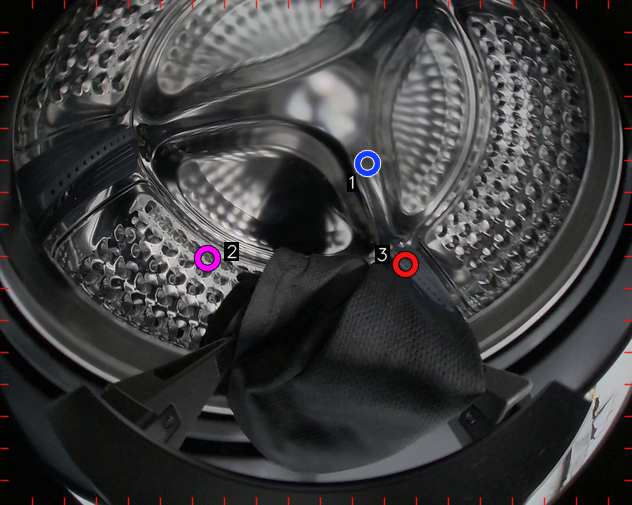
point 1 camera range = 18 cm
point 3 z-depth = 23 cm
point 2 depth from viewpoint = 21 cm
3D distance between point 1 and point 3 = 15 cm
